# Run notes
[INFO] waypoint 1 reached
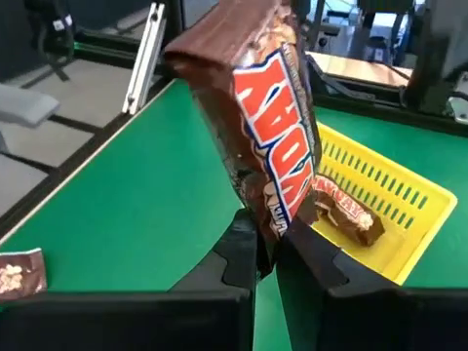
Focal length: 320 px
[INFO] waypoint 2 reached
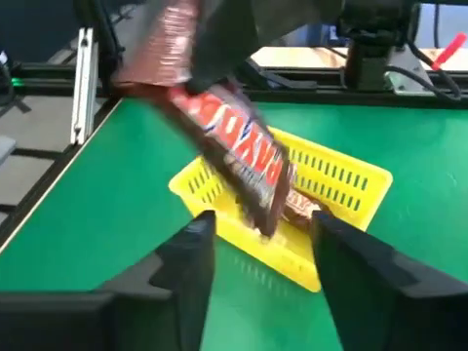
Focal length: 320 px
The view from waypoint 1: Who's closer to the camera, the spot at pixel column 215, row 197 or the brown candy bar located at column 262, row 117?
Looks like the brown candy bar located at column 262, row 117.
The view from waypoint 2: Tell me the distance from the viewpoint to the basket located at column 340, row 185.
I'd estimate 10.7 in.
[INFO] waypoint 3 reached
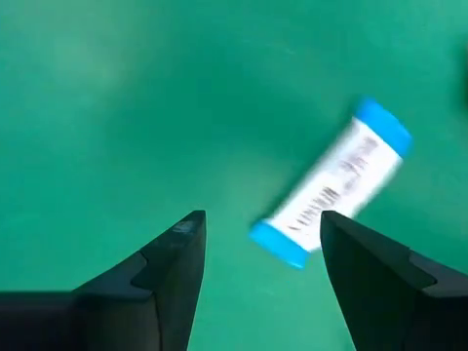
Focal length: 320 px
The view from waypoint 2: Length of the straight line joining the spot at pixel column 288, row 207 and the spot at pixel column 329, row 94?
8.8 in or so.
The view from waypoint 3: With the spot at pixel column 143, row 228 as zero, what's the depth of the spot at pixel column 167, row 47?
-1.0 in.
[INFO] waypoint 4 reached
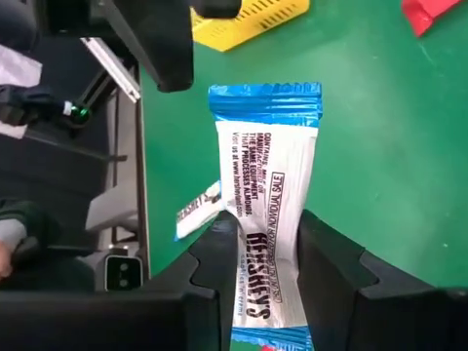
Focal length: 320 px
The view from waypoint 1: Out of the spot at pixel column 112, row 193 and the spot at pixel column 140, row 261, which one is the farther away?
That would be the spot at pixel column 112, row 193.
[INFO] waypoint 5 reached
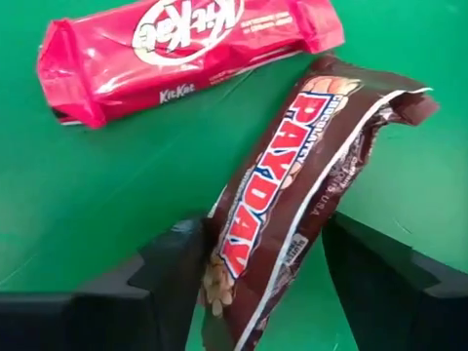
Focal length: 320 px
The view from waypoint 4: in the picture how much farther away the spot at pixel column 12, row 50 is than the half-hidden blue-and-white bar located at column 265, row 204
Just about 85.7 in.
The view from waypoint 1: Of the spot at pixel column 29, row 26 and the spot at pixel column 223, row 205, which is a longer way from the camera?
The spot at pixel column 29, row 26, by depth.
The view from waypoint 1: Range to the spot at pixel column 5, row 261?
Looks like 9.3 in.
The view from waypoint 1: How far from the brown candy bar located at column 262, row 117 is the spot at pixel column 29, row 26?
Estimated: 23.5 in.
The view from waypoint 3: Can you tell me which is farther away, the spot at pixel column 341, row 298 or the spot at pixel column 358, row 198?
The spot at pixel column 358, row 198 is the farther one.
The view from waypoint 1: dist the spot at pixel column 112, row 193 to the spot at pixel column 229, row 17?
~11.1 in
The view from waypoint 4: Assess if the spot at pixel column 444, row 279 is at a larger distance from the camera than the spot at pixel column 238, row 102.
yes
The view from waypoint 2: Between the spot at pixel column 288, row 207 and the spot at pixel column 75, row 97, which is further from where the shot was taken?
the spot at pixel column 75, row 97
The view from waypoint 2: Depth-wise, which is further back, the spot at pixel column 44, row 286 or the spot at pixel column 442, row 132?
The spot at pixel column 442, row 132, I'd say.
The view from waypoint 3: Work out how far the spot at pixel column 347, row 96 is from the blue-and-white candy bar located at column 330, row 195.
approx 2.1 in
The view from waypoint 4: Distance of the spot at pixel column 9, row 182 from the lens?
I'd say 75.3 in.
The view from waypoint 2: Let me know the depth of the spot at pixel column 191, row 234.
It's 3.3 in away.
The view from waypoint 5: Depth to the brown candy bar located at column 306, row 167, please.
Maybe 3.2 in.
